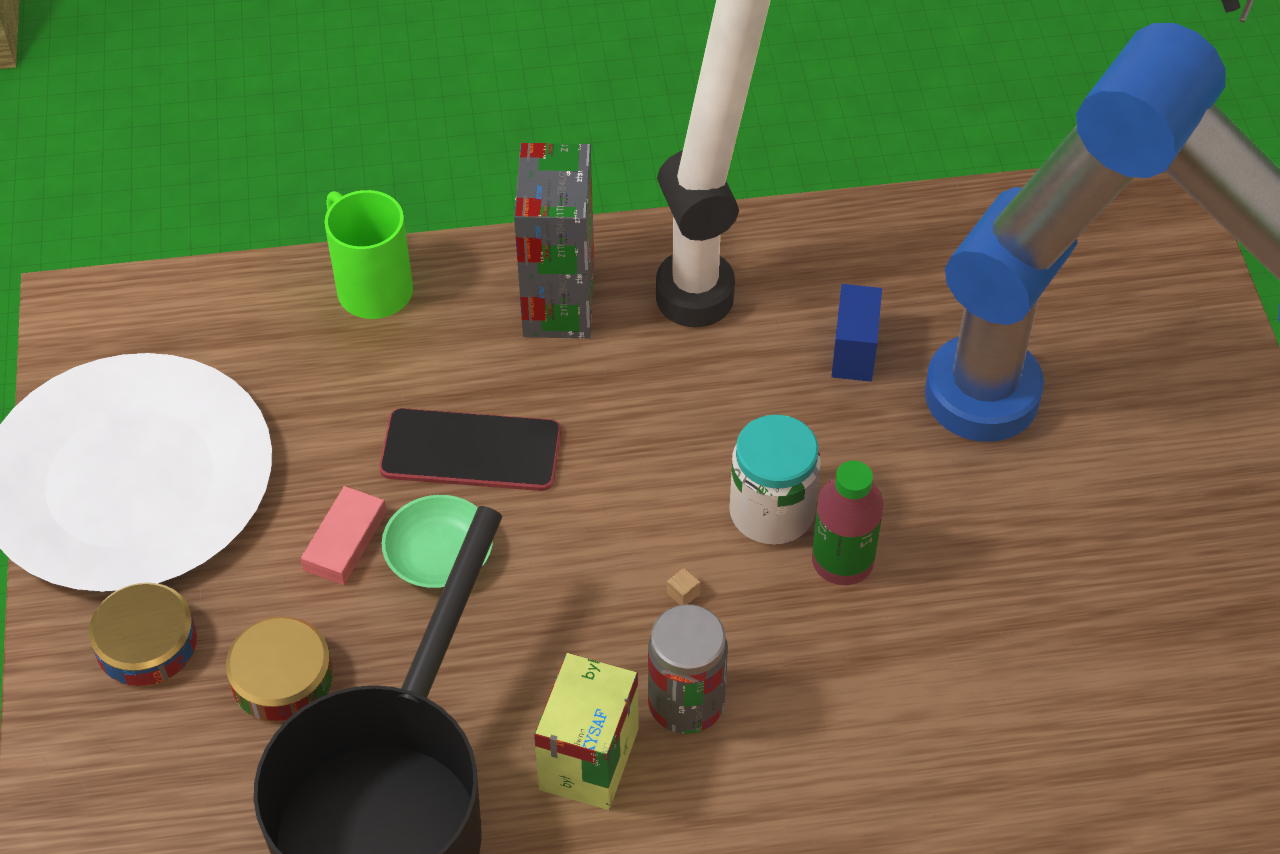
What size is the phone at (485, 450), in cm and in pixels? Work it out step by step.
Real size ~ 15.7 cm
Edges: (384, 442), (557, 456)
Apparent size = sqrt((557 - 384)**2 + (456 - 442)**2) = 174 px
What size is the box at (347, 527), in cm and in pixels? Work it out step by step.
Real size ~ 8.6 cm
Edges: (320, 575), (367, 494)
Apparent size = sqrt((367 - 320)**2 + (575 - 494)**2) = 94 px
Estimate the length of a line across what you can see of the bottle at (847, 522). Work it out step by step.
Real size ~ 5.2 cm
Edges: (816, 519), (879, 526)
Apparent size = sqrt((879 - 816)**2 + (526 - 519)**2) = 63 px
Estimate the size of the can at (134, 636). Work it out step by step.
Real size ~ 8.3 cm
Edges: (94, 650), (192, 618)
Apparent size = sqrt((192 - 94)**2 + (650 - 618)**2) = 103 px
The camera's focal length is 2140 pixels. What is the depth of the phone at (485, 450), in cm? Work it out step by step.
Depth = focal length * real size / apparent size = 2140 * 15.7 / 174 = 193.1 cm
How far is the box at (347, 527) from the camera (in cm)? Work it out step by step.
Depth = focal length * real size / apparent size = 2140 * 8.6 / 94 = 195.8 cm
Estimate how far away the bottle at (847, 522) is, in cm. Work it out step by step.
Depth = focal length * real size / apparent size = 2140 * 5.2 / 63 = 176.6 cm
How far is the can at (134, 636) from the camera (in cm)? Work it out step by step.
Depth = focal length * real size / apparent size = 2140 * 8.3 / 103 = 172.4 cm
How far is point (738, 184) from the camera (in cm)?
295.6
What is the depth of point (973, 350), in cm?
187.0
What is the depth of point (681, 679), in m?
1.683
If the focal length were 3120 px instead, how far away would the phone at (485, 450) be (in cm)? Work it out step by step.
Depth = focal length * real size / apparent size = 3120 * 15.7 / 174 = 281.5 cm
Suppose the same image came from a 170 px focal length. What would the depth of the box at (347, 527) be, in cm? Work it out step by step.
Depth = focal length * real size / apparent size = 170 * 8.6 / 94 = 15.6 cm
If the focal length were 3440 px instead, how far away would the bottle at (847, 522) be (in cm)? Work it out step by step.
Depth = focal length * real size / apparent size = 3440 * 5.2 / 63 = 283.9 cm
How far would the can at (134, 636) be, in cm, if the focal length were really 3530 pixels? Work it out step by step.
Depth = focal length * real size / apparent size = 3530 * 8.3 / 103 = 284.5 cm
